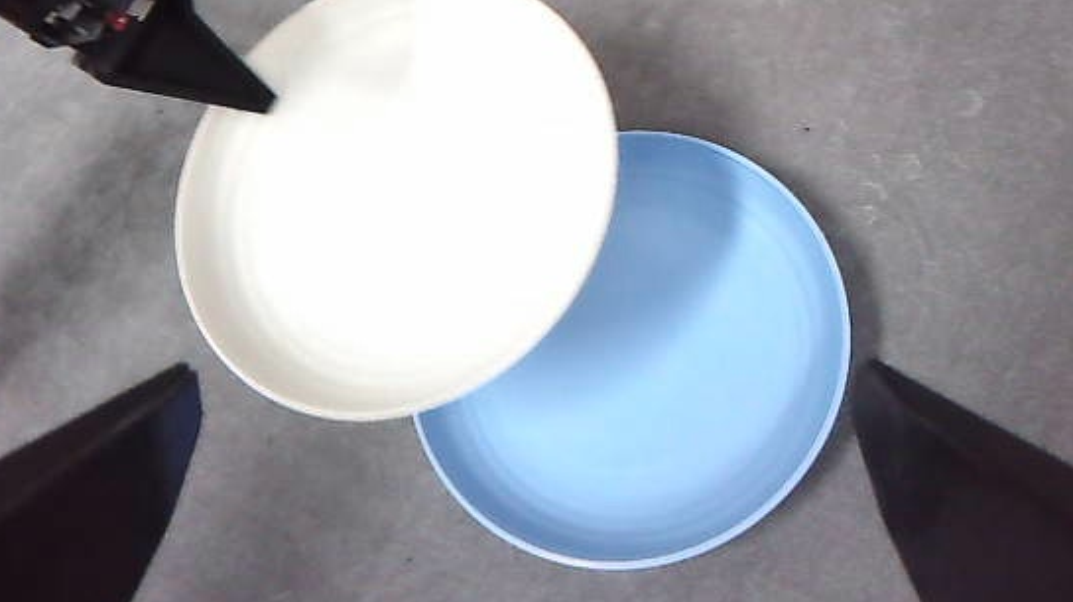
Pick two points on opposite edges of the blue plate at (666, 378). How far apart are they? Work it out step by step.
Actual size ≈ 19.1 cm
Edge pixels: (534, 553), (792, 196)
Size in pixels = √((792 - 534)² + (553 - 196)²) = 440 px
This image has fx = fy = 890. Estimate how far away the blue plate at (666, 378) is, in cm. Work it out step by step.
Distance = focal length · actual size / size in pixels = 890 · 19.1 / 440 = 38.6 cm
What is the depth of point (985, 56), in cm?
42.8
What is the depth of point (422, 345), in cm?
37.6
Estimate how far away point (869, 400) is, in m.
0.118
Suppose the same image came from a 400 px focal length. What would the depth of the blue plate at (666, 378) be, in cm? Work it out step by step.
Distance = focal length · actual size / size in pixels = 400 · 19.1 / 440 = 17.4 cm
